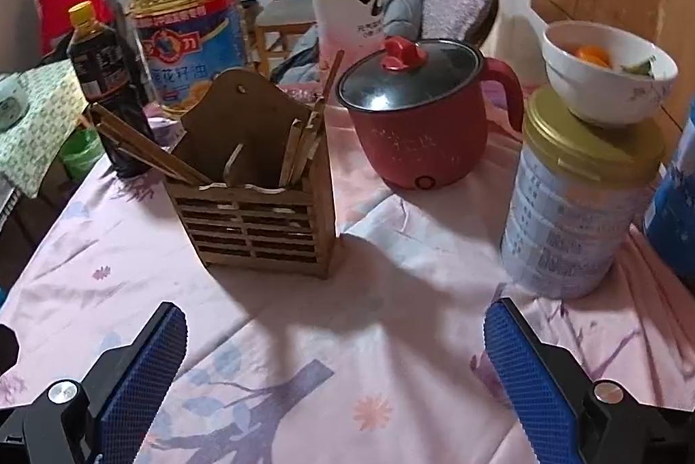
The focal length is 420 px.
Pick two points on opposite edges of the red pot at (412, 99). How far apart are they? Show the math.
Actual size ≈ 17.1 cm
Opposite edges: (385, 43), (476, 162)
Size in pixels = √((476 - 385)² + (162 - 43)²) = 150 px
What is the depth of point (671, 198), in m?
0.339
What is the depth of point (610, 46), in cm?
29.8
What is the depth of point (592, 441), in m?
0.066
